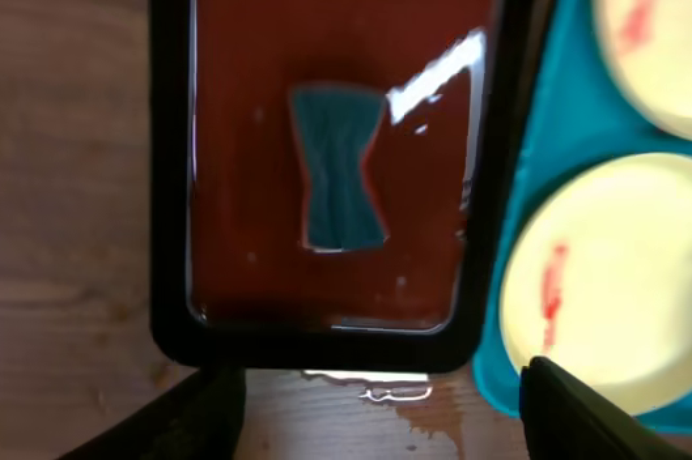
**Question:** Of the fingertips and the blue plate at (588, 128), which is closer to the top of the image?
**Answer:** the blue plate at (588, 128)

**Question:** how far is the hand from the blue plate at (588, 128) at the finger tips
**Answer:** 24 cm

